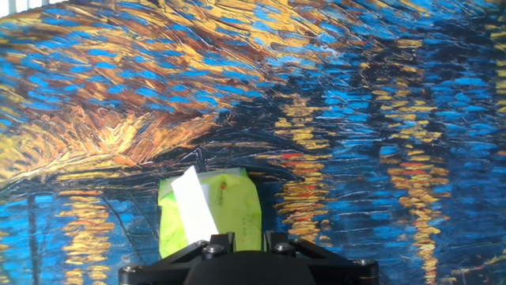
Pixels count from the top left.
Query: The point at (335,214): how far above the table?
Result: 0.0 cm
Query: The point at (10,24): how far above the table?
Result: 2.2 cm
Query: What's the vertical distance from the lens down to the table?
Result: 41.8 cm
